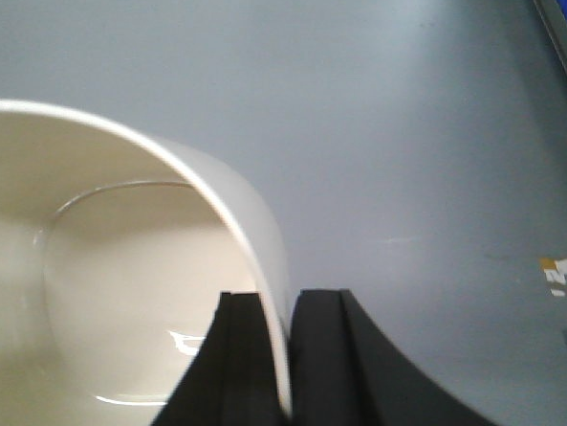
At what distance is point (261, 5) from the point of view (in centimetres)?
190.5

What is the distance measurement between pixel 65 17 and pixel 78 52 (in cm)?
25.4

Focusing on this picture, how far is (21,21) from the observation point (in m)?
1.839

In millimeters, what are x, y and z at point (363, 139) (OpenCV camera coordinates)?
(246, -226, 1442)

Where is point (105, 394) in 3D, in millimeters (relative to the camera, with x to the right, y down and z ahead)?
(-62, 64, 169)

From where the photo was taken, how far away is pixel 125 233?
0.561 ft

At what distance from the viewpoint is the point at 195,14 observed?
186.4cm

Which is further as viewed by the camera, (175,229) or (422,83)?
(422,83)

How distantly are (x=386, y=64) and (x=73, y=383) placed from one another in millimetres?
1667

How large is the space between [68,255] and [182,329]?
0.160 ft

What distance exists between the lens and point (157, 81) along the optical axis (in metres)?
1.615

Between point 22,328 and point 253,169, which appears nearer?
point 22,328

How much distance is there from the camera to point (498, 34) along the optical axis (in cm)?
176.7

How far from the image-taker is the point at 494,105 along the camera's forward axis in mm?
1531

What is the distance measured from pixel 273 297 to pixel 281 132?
4.564 ft

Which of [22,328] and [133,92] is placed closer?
[22,328]

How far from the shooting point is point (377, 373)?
82 millimetres
